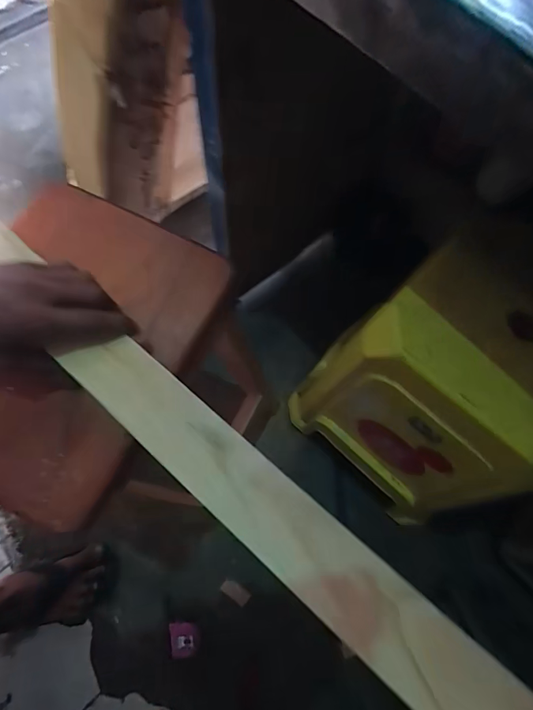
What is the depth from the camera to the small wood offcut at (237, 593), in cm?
75.6
